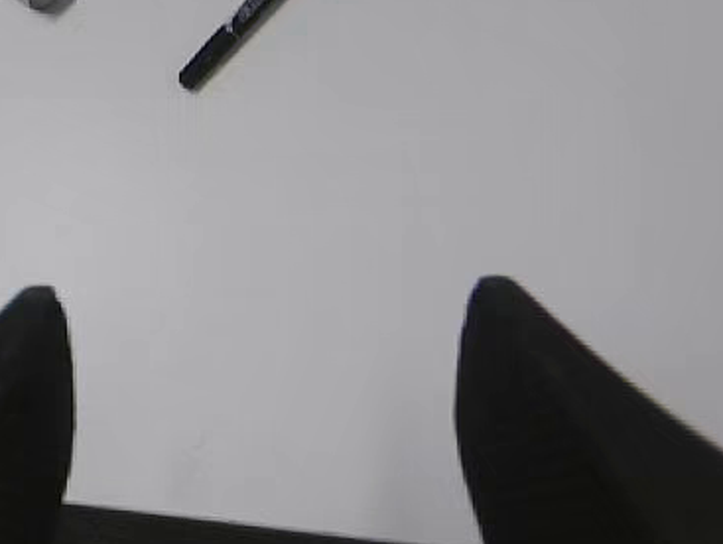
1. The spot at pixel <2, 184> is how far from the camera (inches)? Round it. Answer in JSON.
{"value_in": 13}
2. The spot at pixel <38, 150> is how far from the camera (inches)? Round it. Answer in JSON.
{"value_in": 14}
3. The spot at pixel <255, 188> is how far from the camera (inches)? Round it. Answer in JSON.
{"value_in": 14}
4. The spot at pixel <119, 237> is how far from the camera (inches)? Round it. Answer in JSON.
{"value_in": 13}
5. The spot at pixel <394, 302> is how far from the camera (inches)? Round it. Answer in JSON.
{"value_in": 13}
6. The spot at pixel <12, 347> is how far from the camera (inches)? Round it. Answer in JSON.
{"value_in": 4}
